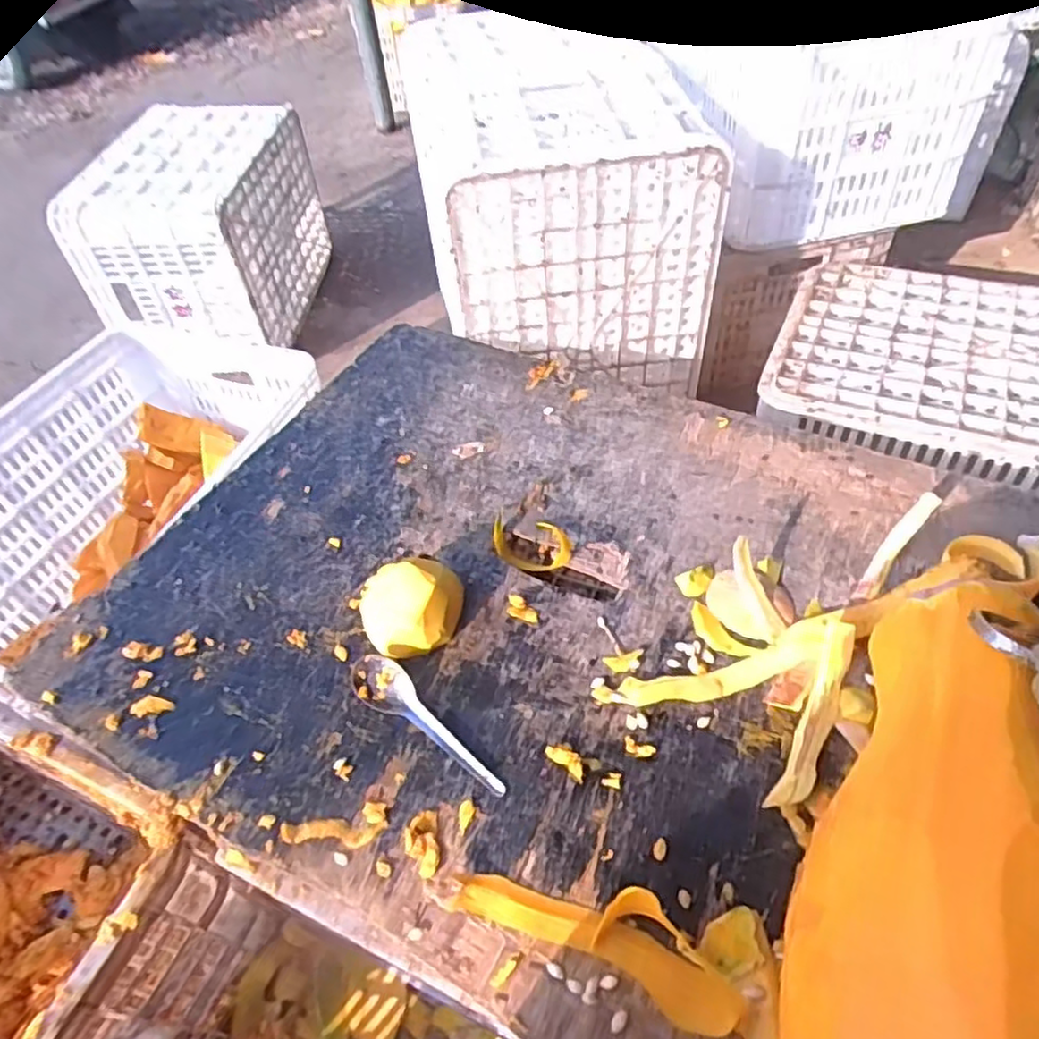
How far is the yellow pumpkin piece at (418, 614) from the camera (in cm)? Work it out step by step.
Opposite edges: (358, 608), (463, 608)
Physical size ~ 9.3 cm
Apparent size = 463 - 358 = 105 px
Focal length ~ 690 px
Distance from the camera = focal length * physical size / apparent size = 690 * 9.3 / 105 = 61.1 cm
